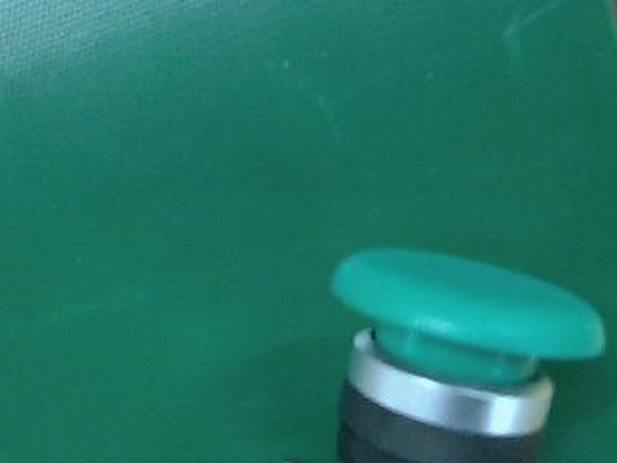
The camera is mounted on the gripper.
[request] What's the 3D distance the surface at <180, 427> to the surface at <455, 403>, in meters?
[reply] 0.064 meters
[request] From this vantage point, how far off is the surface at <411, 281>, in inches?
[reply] 5.3 inches
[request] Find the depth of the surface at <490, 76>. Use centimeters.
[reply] 15.7 centimeters
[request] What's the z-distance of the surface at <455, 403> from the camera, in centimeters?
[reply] 12.6 centimeters
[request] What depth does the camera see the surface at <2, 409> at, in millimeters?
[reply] 171 millimeters
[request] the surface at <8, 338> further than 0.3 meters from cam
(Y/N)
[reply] N
